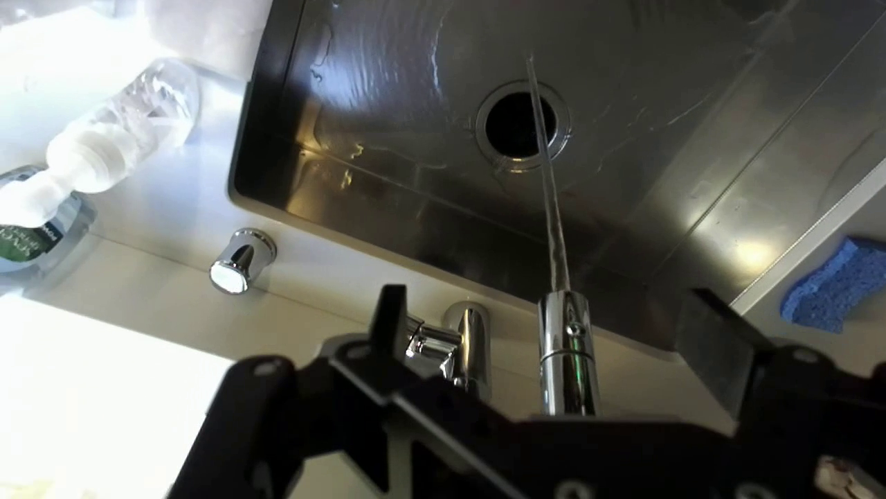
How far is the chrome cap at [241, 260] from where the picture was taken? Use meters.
0.490
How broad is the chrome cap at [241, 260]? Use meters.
0.041
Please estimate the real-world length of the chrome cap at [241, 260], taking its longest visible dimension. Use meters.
0.073
